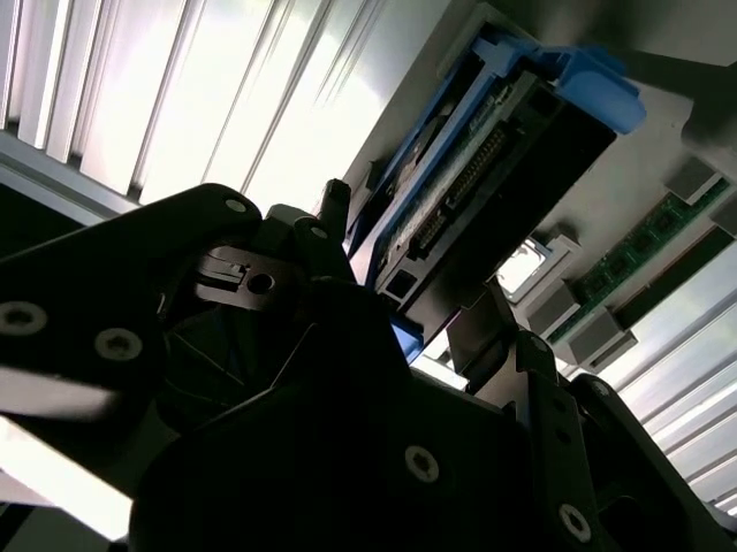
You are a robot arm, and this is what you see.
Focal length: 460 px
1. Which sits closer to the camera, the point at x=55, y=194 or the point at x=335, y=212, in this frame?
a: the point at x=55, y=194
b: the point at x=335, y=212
b
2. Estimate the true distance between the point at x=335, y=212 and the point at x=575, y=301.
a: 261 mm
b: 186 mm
b
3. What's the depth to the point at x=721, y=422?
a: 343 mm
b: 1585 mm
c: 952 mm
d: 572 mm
a
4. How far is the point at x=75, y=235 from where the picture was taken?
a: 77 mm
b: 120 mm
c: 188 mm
a
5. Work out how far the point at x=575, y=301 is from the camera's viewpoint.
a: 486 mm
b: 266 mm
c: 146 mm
b
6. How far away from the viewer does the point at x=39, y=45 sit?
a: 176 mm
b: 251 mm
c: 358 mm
b
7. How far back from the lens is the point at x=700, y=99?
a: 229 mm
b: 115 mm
b
